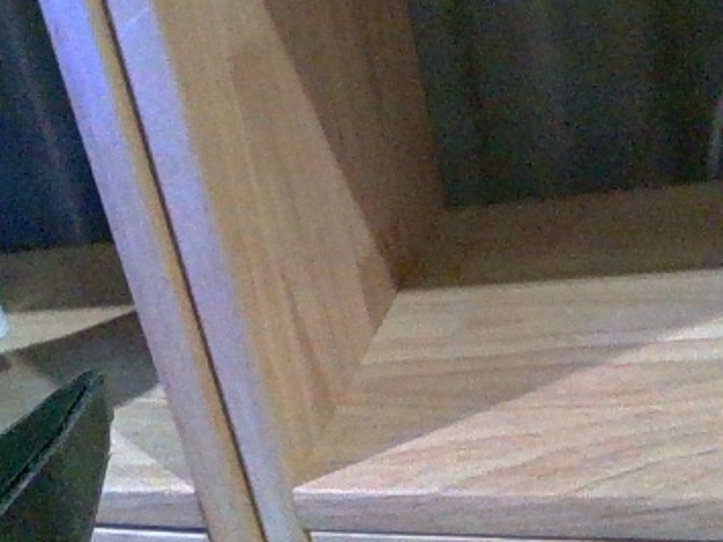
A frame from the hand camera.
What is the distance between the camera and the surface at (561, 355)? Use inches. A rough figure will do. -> Approximately 15 in.
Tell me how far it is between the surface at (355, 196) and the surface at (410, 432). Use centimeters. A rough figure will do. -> Best guess: 13 cm.
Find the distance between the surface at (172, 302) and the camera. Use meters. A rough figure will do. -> The depth is 0.29 m.
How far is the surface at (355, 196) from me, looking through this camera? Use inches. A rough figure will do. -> I'd say 16 in.
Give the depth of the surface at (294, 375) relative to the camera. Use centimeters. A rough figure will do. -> It's 33 cm away.
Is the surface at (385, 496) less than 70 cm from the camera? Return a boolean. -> True
